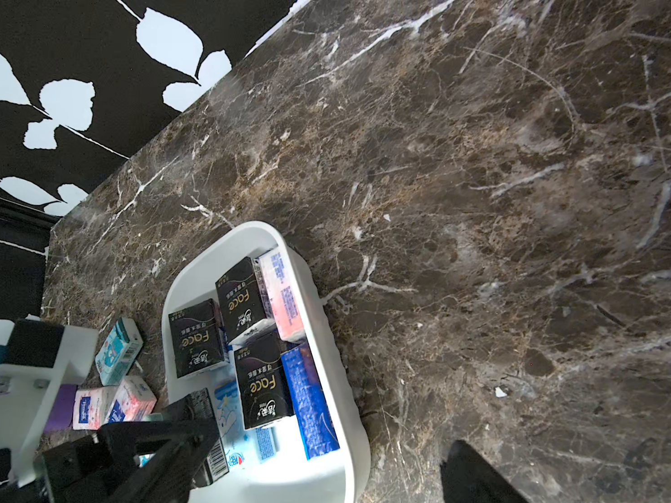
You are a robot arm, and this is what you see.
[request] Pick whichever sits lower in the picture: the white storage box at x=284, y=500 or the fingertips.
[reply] the white storage box at x=284, y=500
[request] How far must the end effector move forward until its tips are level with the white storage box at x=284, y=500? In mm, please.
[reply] 101
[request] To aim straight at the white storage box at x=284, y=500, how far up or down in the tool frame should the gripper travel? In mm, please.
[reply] down by 203
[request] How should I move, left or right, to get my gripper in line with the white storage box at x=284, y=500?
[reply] left
